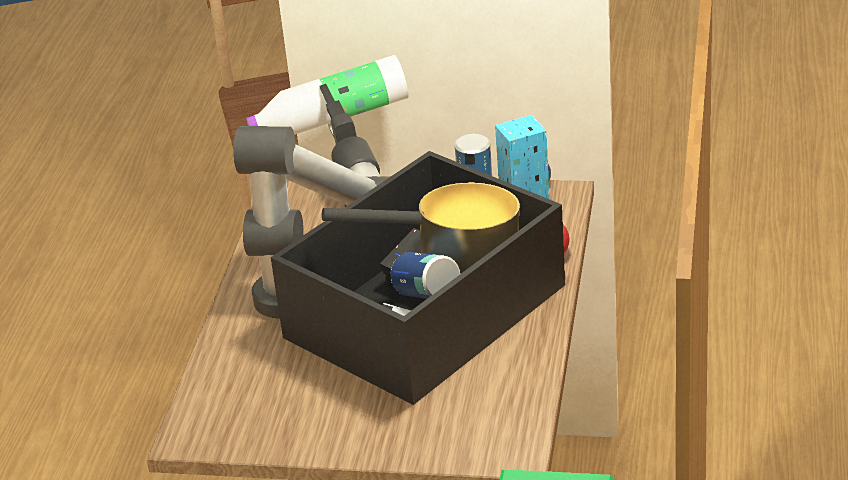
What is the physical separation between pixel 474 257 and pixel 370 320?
0.229 meters

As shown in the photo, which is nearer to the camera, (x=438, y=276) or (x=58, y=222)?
(x=438, y=276)

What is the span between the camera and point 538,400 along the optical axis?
9.749ft

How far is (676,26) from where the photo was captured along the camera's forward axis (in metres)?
5.757

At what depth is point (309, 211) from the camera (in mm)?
3472

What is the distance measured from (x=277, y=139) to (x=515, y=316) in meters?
0.502

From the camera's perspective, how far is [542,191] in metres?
3.325

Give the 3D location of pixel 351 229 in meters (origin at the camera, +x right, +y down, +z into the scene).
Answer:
(-0.125, -0.018, 3.183)

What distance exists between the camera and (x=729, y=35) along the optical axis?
5.685 m

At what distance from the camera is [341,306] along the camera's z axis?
298.9 centimetres

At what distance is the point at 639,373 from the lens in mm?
4386

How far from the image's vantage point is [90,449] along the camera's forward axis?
4.313 meters

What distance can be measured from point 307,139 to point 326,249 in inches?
29.86

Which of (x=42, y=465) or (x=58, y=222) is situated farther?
(x=58, y=222)

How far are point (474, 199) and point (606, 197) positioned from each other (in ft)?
2.282

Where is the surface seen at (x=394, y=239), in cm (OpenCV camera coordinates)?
(-5.3, -0.1, 328.8)

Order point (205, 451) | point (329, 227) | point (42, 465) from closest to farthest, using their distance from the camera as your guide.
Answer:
point (205, 451) → point (329, 227) → point (42, 465)
